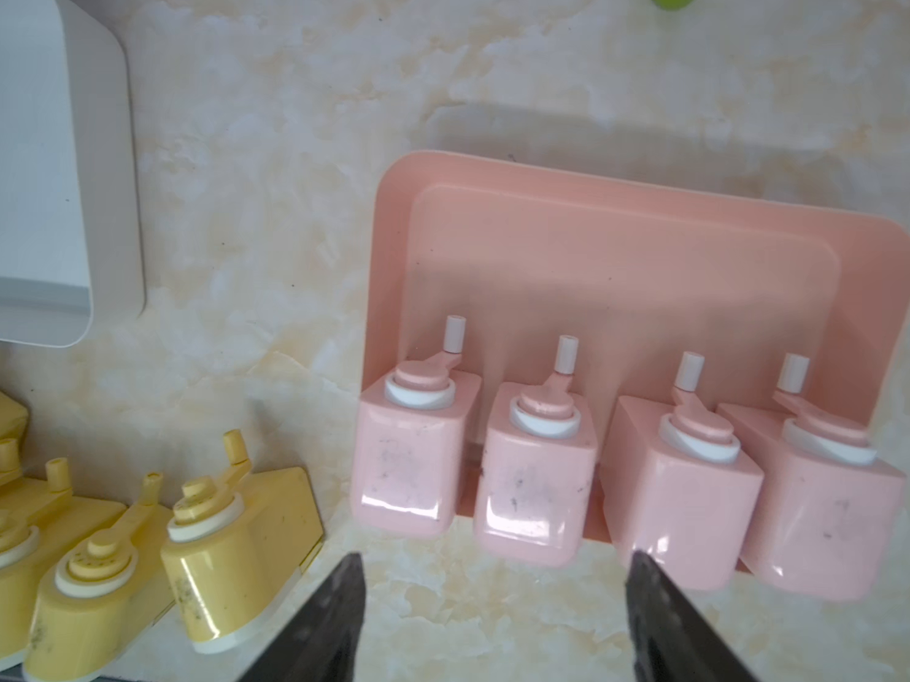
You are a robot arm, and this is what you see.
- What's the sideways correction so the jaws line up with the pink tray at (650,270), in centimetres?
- 8.9 centimetres to the right
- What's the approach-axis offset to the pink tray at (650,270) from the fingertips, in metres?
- 0.175 metres
